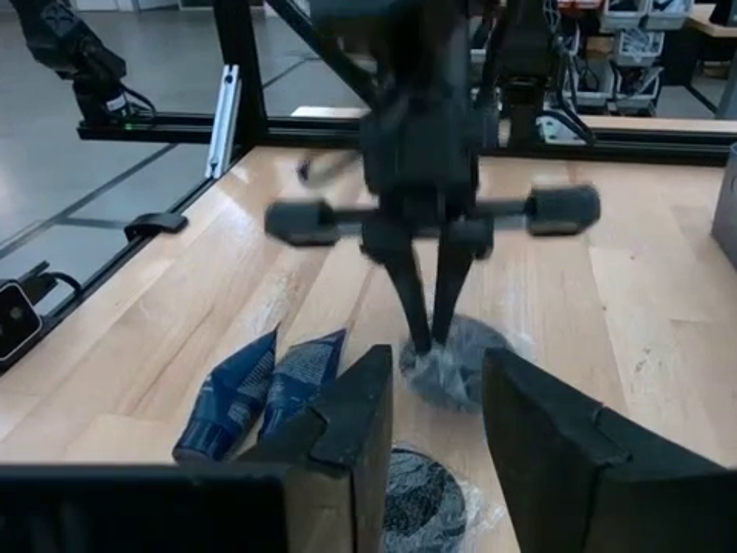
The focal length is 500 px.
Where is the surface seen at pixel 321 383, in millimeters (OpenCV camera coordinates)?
(-29, 66, 309)

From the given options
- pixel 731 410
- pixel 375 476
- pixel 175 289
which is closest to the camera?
pixel 375 476

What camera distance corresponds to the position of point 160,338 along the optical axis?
1.221 feet

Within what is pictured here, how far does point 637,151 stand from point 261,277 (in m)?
0.47

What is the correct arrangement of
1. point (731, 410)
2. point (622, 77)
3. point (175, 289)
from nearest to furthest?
point (731, 410) → point (175, 289) → point (622, 77)

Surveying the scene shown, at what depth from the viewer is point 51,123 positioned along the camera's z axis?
3.44m

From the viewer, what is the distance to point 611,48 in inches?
76.25

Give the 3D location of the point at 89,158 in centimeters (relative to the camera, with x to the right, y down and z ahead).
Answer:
(-160.5, -67.7, 289.9)

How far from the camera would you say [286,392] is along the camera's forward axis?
292 millimetres

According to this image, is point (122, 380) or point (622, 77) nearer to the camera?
point (122, 380)

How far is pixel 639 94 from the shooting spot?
6.426 ft

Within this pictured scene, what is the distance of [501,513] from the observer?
0.25 meters

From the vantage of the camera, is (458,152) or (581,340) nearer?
(458,152)

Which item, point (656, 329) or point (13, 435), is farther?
point (656, 329)

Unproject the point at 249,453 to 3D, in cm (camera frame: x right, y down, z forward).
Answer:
(-1.5, 2.2, 6.3)

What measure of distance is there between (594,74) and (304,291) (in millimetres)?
2093

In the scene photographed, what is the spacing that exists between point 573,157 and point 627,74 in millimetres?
1714

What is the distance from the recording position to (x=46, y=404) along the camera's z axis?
324 millimetres

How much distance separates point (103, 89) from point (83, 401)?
545mm

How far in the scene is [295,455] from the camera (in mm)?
60

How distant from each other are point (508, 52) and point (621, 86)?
1.76m

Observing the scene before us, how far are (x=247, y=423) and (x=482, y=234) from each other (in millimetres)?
171

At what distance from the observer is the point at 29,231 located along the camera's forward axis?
7.059ft
